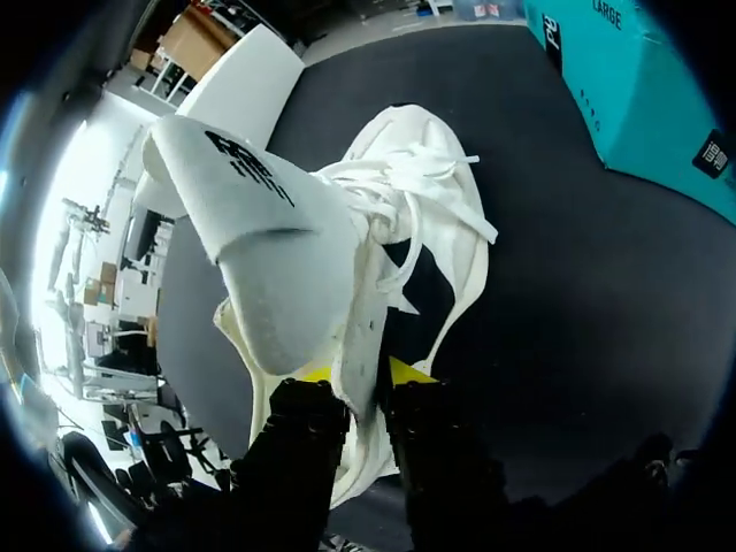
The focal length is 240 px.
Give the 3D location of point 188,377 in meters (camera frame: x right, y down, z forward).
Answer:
(-0.333, 0.195, 0.322)

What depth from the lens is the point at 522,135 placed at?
15.4 cm

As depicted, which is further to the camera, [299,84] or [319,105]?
[299,84]

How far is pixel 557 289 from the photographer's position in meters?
0.128

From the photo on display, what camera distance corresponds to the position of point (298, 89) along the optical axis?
328 millimetres

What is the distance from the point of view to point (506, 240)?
0.495ft

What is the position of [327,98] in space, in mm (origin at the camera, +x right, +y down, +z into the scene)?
(-60, -245, 278)

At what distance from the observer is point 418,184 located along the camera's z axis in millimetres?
110

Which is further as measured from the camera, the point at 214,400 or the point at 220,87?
the point at 214,400

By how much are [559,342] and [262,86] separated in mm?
474

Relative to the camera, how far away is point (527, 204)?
5.79 inches

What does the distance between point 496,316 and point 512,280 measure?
1.07 inches

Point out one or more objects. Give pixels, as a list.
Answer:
- white shoe [409, 262]

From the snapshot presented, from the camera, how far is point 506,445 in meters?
0.118

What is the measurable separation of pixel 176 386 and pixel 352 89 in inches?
24.94

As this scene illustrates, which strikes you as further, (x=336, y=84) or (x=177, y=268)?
(x=177, y=268)

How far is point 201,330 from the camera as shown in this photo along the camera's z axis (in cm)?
30.9

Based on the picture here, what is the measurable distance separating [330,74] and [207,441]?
253.0 cm
